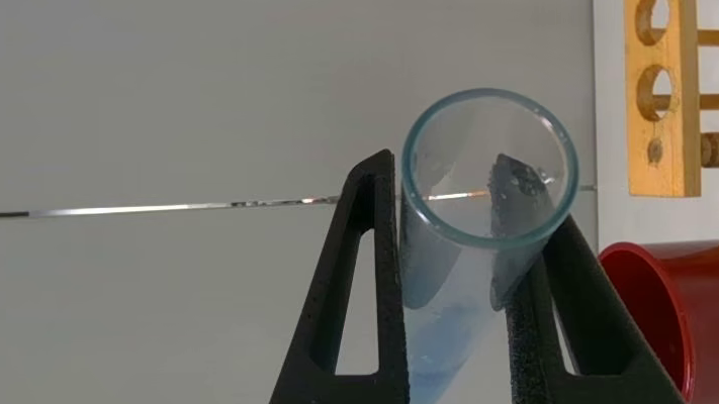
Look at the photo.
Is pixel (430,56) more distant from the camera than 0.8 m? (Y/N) N
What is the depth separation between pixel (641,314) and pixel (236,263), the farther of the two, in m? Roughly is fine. 0.13
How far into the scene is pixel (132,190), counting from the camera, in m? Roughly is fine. 0.43
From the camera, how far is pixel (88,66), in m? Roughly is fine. 0.42
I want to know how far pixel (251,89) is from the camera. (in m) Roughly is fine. 0.44
